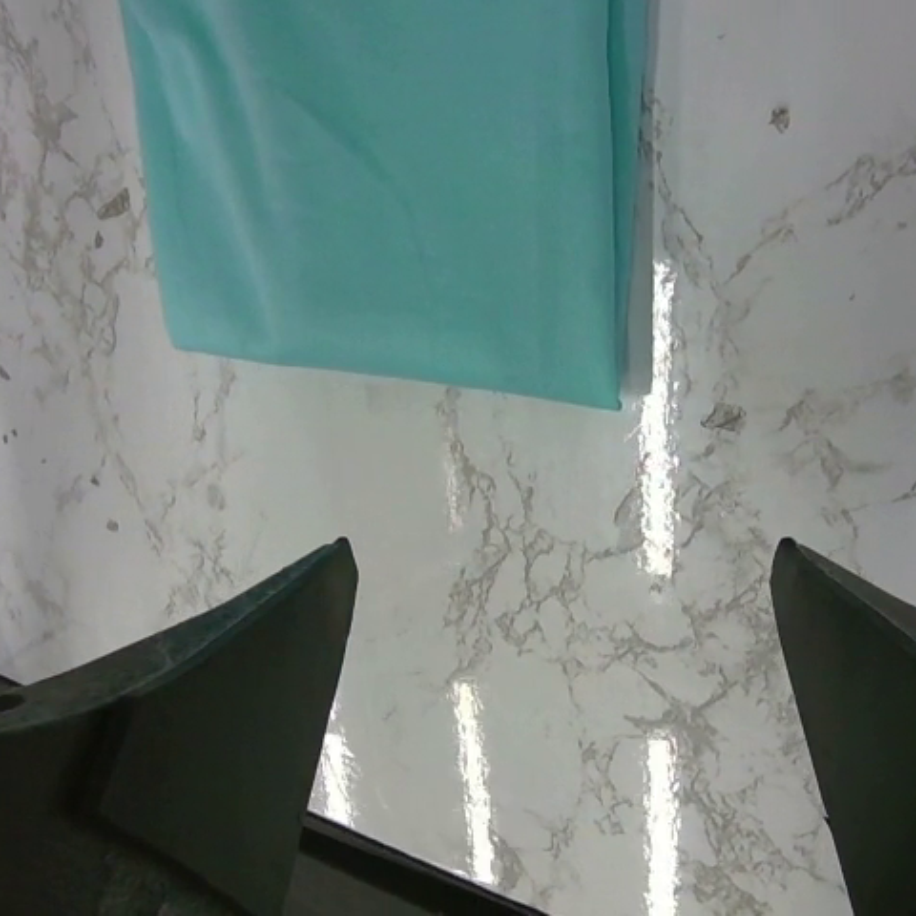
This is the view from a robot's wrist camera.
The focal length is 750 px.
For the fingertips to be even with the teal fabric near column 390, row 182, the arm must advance 134 millimeters.
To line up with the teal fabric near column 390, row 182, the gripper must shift left.
